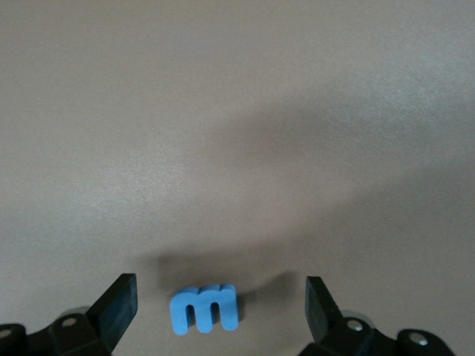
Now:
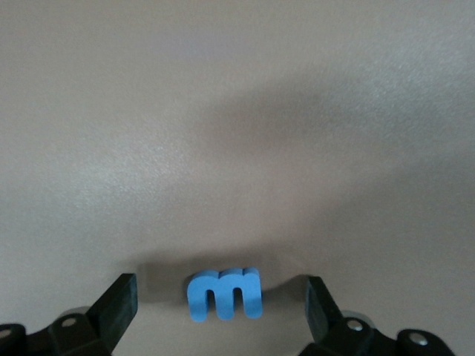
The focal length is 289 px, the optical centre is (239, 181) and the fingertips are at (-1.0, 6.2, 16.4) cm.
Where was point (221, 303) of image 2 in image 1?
[200, 317]
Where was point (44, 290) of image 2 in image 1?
[44, 295]
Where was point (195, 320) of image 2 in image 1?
[178, 333]
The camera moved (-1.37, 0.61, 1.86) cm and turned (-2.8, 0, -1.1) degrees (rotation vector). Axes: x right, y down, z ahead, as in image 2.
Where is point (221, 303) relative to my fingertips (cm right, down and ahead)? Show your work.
Match in image 1: (200, 317)
Lens distortion: small
Without the rotation = (200, 317) rotated by (2.8, 0, 1.1) degrees = (198, 299)
Shift in x = 198 − 221 = -23 px
Pixels from centre = 198 − 239 = -41 px
Depth = (focal length × move right − pixels from centre × move ahead) / shift = (289 × (-1.37) − (-41) × 1.86) / (-23) = (-395.93 − (-76.26)) / (-23) = -319.67 / (-23) = 13.9 cm
Right of the camera = (x − centre x) × depth / focal length = (221 − 239) × 13.9 / 289 = -0.9 cm
Down from the camera = (y − centre y) × depth / focal length = (303 − 181) × 13.9 / 289 = 5.9 cm
From the fingertips = (right, down, depth) − fingertips = (-0.9, 5.9, 13.9) − (-1.0, 6.2, 16.4) = (0.1, -0.3, -2.5) cm
Between the fingers? yes
